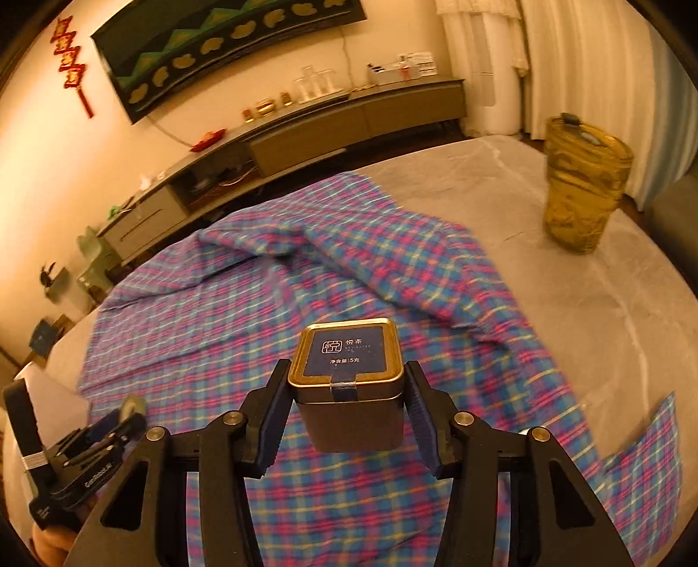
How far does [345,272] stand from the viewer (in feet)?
0.753

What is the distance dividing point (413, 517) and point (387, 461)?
0.129 feet

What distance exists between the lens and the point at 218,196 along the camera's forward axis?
1282mm

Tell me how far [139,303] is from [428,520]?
0.458 metres

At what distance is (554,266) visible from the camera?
0.192 m

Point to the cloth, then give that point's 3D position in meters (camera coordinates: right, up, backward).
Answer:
[269,315], at (-0.073, -0.029, -0.240)

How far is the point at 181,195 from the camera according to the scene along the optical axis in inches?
48.61

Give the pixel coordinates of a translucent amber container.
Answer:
[582, 183]

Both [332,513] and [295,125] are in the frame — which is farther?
[295,125]

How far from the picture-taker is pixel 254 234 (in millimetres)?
273

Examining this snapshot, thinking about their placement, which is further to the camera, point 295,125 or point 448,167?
point 295,125

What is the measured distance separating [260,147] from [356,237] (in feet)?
3.788

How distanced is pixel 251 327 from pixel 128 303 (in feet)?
0.996

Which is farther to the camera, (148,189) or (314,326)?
(148,189)

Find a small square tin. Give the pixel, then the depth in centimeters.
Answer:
[348,385], 9.7 centimeters

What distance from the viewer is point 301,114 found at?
1.090 meters

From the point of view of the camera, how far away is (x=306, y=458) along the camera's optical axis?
14.9 centimetres

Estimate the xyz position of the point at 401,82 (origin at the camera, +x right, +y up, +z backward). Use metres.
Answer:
(0.288, 1.119, -1.178)

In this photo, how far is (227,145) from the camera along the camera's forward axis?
1.106 m

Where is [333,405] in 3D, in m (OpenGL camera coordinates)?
(-0.006, -0.050, -0.102)
